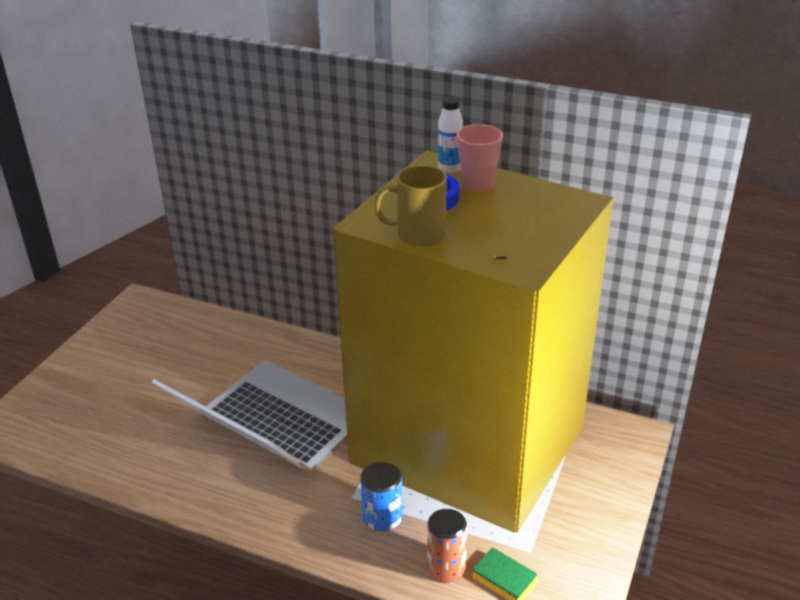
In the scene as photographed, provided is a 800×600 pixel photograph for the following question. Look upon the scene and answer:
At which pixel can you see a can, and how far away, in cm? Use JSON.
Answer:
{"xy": [446, 545], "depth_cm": 156.9}

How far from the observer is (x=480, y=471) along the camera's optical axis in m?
1.671

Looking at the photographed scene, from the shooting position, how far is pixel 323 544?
67.00 inches

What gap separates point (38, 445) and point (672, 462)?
1.421 m

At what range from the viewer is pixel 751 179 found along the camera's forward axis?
13.655ft

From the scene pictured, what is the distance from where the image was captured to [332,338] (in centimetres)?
218.3

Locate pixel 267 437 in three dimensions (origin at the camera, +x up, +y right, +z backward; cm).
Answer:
(-27.7, -26.7, -190.6)

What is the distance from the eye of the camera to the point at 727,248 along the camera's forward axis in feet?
12.318

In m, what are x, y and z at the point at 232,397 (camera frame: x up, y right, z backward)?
(-0.207, -0.355, -2.005)

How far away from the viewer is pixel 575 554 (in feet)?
5.496

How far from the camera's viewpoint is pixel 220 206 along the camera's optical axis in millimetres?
2372

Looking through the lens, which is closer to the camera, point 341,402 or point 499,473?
point 499,473

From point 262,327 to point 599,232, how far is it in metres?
0.925

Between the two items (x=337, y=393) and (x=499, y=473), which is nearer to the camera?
(x=499, y=473)

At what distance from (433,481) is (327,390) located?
37.1 centimetres

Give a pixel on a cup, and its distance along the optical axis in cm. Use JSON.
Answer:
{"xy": [479, 156], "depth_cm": 158.5}

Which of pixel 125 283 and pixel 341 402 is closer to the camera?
pixel 341 402

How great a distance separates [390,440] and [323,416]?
0.244 meters

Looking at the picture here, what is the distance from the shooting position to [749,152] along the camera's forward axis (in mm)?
4109
